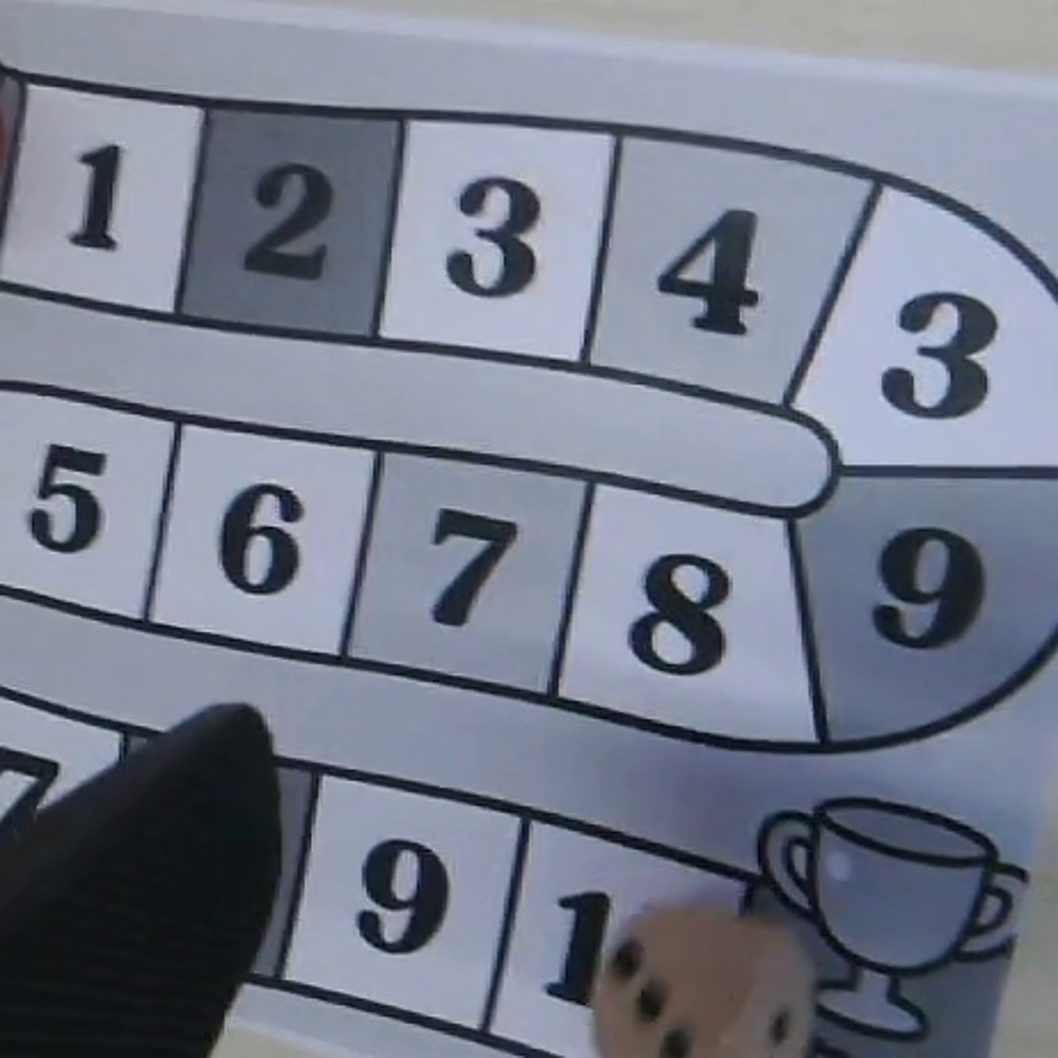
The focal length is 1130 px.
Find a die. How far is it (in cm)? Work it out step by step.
Pixel: (701, 1006)
Endpoints: (589, 999), (811, 999)
Span in pixels = 811 - 589 = 222 px
Actual span: about 4.1 cm
Distance from the camera = focal length * actual span / span in pixels = 1130 * 4.1 / 222 = 20.9 cm
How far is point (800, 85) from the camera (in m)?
0.210
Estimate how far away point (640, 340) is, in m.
0.219
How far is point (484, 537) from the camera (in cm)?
22.7
